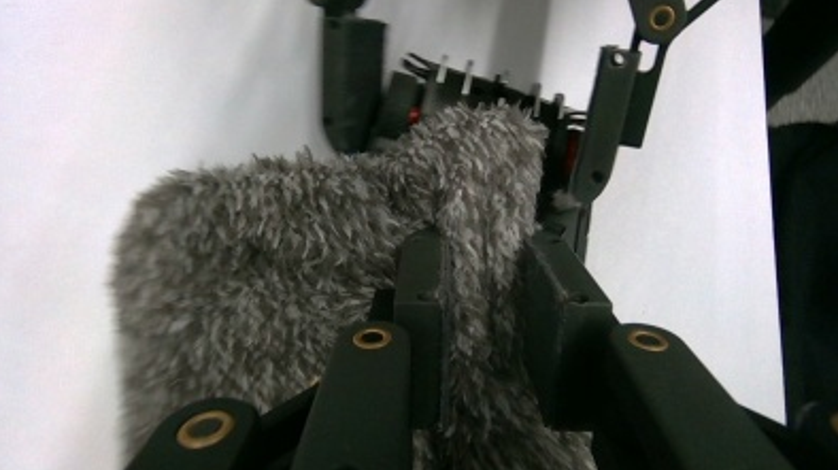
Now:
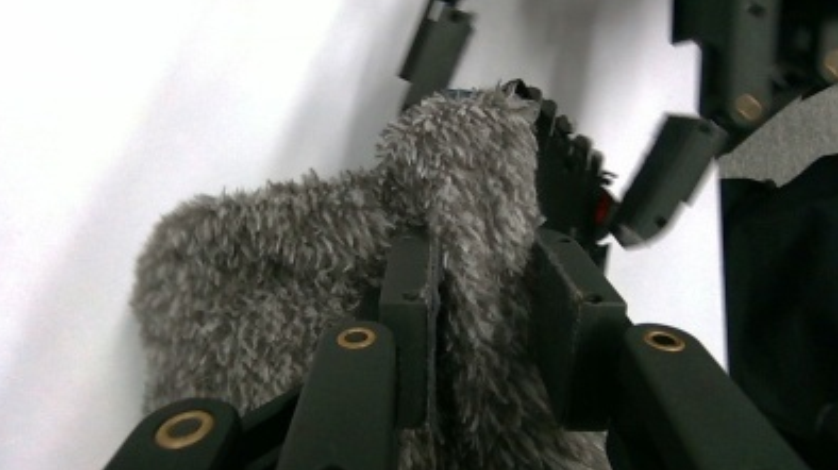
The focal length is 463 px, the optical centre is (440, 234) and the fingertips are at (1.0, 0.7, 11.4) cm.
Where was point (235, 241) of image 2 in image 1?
[209, 221]
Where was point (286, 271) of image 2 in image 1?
[265, 258]
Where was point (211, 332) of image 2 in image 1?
[182, 330]
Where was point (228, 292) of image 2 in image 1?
[200, 281]
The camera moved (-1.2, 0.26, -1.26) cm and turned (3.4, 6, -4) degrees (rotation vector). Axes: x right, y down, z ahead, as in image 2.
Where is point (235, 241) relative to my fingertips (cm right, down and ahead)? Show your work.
In image 1: (209, 221)
Lens distortion: small
Without the rotation = (209, 221) rotated by (-3.4, -6, 4) degrees = (146, 230)
Shift in x = 146 − 235 = -89 px
Pixels from centre = 146 − 440 = -294 px
Depth = (focal length × move right − pixels from centre × move ahead) / shift = (463 × (-1.2) − (-294) × (-1.26)) / (-89) = (-555.6 − 370.44) / (-89) = -926.04 / (-89) = 10.4 cm
Right of the camera = (x − centre x) × depth / focal length = (235 − 440) × 10.4 / 463 = -4.6 cm
Down from the camera = (y − centre y) × depth / focal length = (241 − 234) × 10.4 / 463 = 0.2 cm
Offset = (right, down, depth) − fingertips = (-4.6, 0.2, 10.4) − (1.0, 0.7, 11.4) = (-5.6, -0.5, -1.0) cm
Between the fingers? no
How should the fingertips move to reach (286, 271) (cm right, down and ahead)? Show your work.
In image 1: (265, 258)
Lens distortion: small
Without the rotation = (265, 258) rotated by (-3.4, -6, 4) degrees = (204, 273)
Shift in x = 204 − 286 = -82 px
Pixels from centre = 204 − 440 = -236 px
Depth = (focal length × move right − pixels from centre × move ahead) / shift = (463 × (-1.2) − (-236) × (-1.26)) / (-82) = (-555.6 − 297.36) / (-82) = -852.96 / (-82) = 10.4 cm
Right of the camera = (x − centre x) × depth / focal length = (286 − 440) × 10.4 / 463 = -3.5 cm
Down from the camera = (y − centre y) × depth / focal length = (271 − 234) × 10.4 / 463 = 0.8 cm
Offset = (right, down, depth) − fingertips = (-3.5, 0.8, 10.4) − (1.0, 0.7, 11.4) = (-4.5, 0.1, -1.0) cm
Between the fingers? maybe
